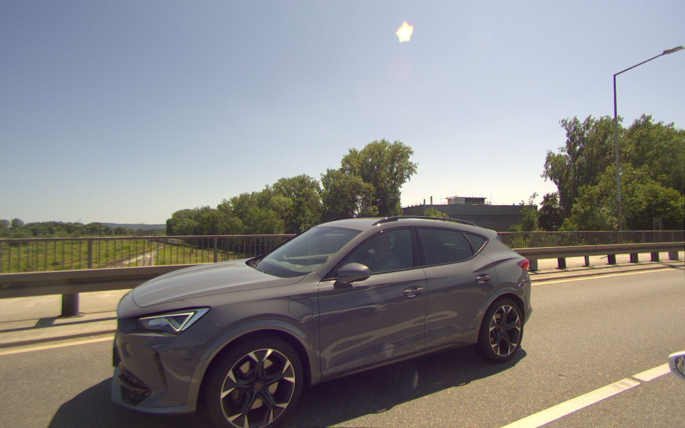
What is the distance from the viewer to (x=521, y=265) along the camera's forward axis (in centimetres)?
402

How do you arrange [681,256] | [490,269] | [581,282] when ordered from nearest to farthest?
[490,269] < [581,282] < [681,256]

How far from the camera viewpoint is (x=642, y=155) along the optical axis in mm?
72718

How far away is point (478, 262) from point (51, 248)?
7.97 metres

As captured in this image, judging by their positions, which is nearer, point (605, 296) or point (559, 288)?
point (605, 296)

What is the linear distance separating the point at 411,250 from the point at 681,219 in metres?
72.8

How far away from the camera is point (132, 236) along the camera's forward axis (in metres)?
7.56

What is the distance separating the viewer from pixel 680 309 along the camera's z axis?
6112 millimetres

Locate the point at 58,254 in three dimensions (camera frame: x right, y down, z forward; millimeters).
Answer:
(-5704, 722, 6993)

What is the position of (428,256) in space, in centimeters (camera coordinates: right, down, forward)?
(88, 41, 374)

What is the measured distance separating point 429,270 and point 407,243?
1.35 feet

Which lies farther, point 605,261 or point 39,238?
point 605,261

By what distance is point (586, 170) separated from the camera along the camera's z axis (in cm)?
7510

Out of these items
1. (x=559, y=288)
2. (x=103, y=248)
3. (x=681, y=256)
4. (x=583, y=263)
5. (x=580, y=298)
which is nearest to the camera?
(x=580, y=298)

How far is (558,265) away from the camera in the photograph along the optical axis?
34.7 ft

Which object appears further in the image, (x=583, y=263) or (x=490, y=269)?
(x=583, y=263)

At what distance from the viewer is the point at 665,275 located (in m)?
9.70

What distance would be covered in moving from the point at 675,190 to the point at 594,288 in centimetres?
7712

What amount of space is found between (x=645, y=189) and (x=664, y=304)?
66.5 meters

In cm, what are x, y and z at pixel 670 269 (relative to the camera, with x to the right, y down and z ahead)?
(978, 154, 1057)

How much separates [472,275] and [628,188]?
218 feet

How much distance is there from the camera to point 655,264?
37.9 ft

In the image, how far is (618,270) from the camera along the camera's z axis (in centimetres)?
1052
